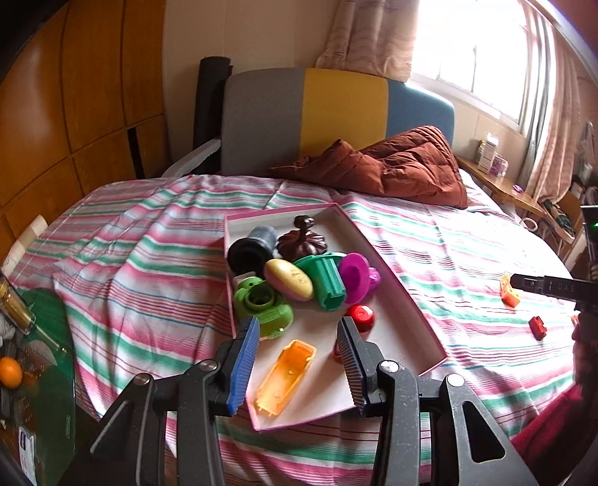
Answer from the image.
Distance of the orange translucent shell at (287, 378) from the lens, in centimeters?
Looks like 18.6 cm.
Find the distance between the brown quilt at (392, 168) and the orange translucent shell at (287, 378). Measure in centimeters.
Looks like 50.0 cm.
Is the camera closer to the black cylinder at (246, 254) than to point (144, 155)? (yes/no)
yes
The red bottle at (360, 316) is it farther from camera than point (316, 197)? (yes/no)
no
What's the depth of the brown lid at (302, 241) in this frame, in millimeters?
It's 280 mm away.
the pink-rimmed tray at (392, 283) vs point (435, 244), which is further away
Point (435, 244) is more distant.
